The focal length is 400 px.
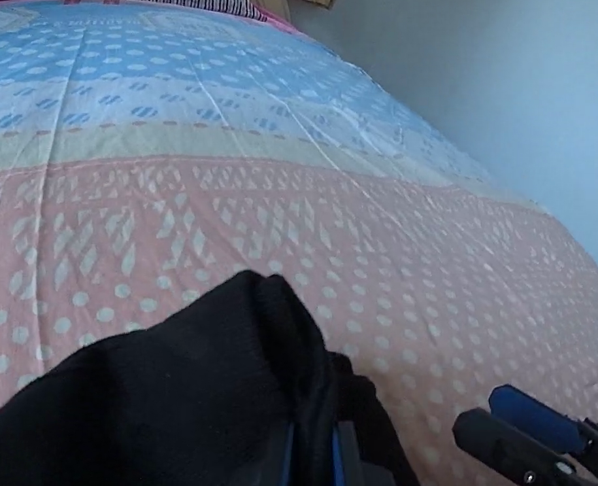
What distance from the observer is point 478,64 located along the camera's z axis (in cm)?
151.5

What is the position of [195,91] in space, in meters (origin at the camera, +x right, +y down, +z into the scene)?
(-0.135, -0.206, 0.495)

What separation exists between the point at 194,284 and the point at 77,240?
0.087 meters

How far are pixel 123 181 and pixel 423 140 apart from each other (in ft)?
1.933

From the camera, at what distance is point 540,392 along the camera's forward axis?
0.860ft

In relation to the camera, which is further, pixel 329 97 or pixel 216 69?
pixel 329 97

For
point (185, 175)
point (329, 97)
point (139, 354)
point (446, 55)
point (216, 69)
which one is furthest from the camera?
point (446, 55)

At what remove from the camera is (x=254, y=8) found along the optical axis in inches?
50.44

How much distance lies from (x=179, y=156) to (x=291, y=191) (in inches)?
4.26

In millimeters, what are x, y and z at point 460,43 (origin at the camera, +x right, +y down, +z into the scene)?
(714, -967, 1592)

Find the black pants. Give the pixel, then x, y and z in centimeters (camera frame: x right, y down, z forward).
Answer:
(29, 474), at (-8.9, 6.8, 9.1)

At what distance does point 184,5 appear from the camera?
1161 millimetres

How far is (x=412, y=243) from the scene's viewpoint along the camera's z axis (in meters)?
0.363

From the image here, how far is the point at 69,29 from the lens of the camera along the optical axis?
2.101 feet

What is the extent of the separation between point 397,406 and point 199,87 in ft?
1.560

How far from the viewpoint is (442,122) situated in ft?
5.568

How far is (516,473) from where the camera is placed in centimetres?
11.6

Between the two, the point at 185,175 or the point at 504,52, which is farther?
the point at 504,52
